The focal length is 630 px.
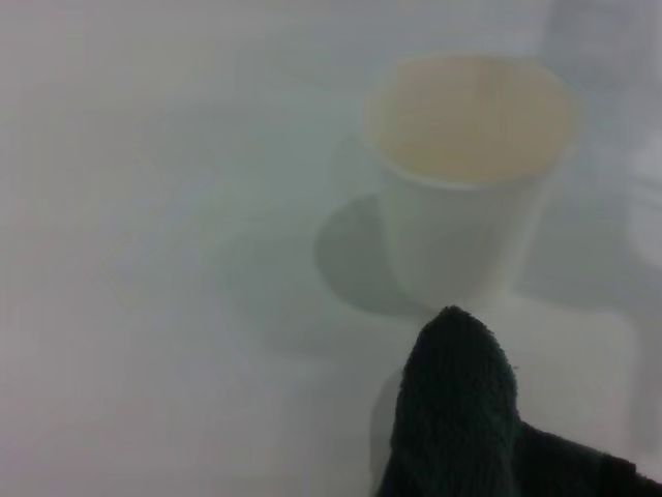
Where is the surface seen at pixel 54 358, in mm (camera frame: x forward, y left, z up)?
(253, 107, -43)

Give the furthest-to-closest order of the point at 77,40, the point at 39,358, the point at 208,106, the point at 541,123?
1. the point at 77,40
2. the point at 208,106
3. the point at 39,358
4. the point at 541,123

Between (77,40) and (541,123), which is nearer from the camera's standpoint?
(541,123)

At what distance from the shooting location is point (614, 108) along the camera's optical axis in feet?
1.079

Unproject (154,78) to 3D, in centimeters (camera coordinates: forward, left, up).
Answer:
(37.2, 9.9, 10.2)

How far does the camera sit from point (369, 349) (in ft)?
0.807

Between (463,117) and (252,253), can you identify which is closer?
(463,117)

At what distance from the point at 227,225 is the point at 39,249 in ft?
0.281

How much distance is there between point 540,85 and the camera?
0.701 feet

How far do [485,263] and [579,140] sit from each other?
12.6cm

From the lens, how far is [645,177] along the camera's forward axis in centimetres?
29.6

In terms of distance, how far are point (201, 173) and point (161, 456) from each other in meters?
0.145

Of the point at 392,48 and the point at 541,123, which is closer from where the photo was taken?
the point at 541,123

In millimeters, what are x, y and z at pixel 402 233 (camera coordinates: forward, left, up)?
(220, -28, 6)

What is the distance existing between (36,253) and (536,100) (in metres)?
0.222

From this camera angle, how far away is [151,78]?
372 millimetres

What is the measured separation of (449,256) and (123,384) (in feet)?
0.435

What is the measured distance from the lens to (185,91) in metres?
0.362

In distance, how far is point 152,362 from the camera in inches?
9.79

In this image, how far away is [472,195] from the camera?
0.616 feet

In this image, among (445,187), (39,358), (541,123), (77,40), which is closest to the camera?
(445,187)

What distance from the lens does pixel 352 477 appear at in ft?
0.705

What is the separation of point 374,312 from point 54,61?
268 mm
